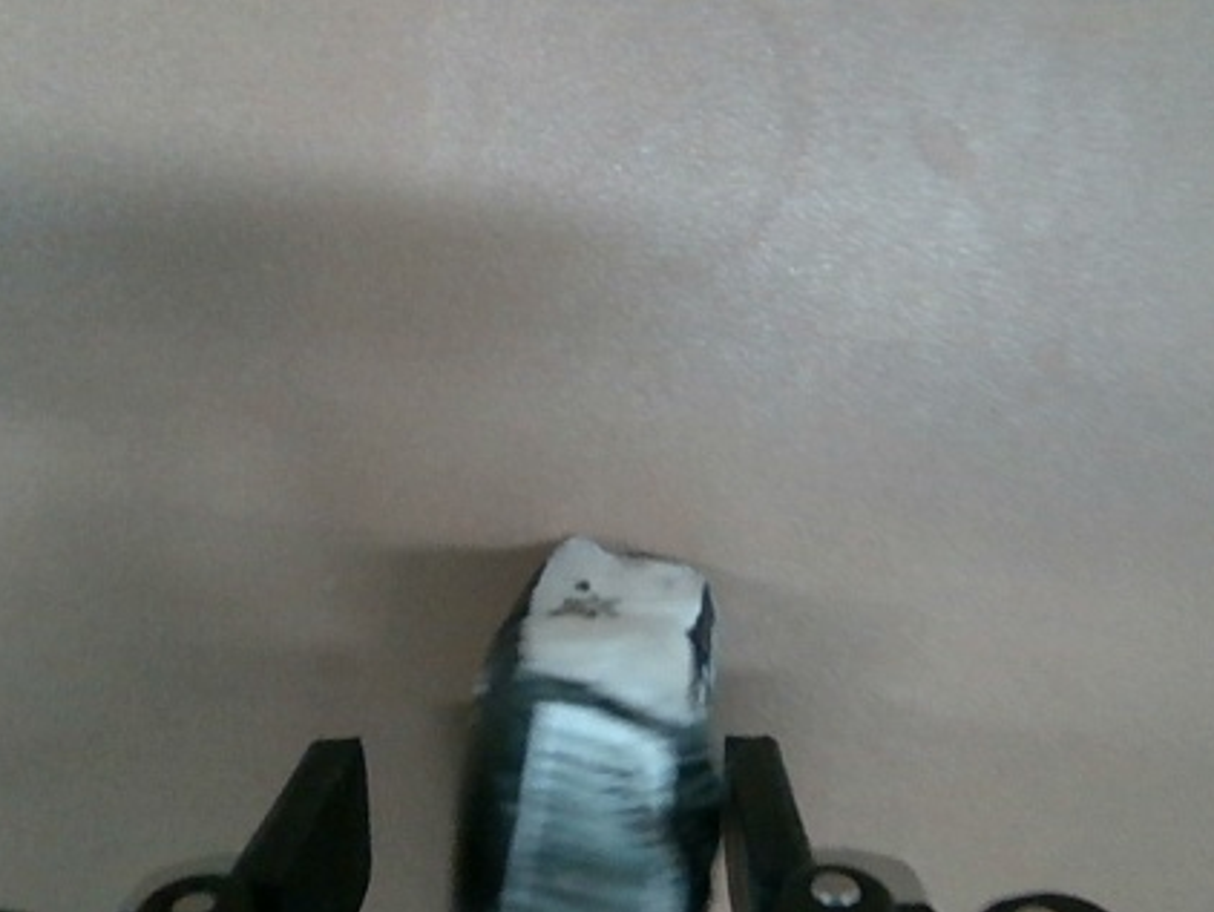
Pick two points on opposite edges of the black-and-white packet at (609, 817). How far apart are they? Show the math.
Real span ≈ 2.9 cm
Edge pixels: (462, 798), (718, 832)
Span in pixels = sqrt((718 - 462)^2 + (832 - 798)^2) = 258 px
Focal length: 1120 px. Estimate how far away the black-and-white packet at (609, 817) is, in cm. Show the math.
Depth = focal length * real span / span in pixels = 1120 * 2.9 / 258 = 12.6 cm
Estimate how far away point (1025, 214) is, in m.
0.168
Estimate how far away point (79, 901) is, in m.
0.169
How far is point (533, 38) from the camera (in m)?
0.159
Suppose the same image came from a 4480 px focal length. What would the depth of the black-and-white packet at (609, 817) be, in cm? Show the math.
Depth = focal length * real span / span in pixels = 4480 * 2.9 / 258 = 50.4 cm
